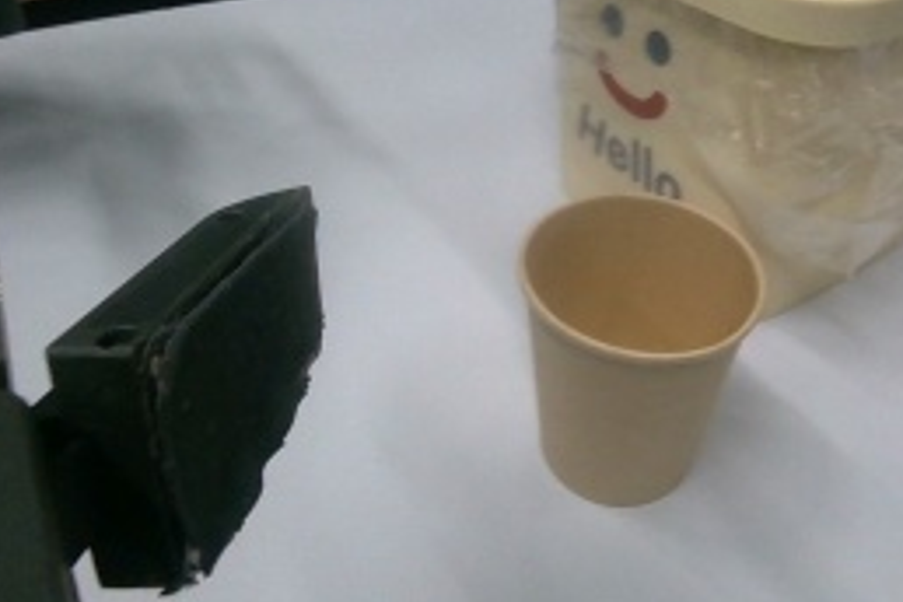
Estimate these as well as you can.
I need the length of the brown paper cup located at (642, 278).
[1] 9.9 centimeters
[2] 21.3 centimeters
[1]
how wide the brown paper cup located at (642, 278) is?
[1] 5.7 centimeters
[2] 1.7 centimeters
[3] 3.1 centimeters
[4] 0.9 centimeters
[1]
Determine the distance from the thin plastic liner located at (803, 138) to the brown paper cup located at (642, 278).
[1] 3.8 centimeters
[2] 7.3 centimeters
[2]
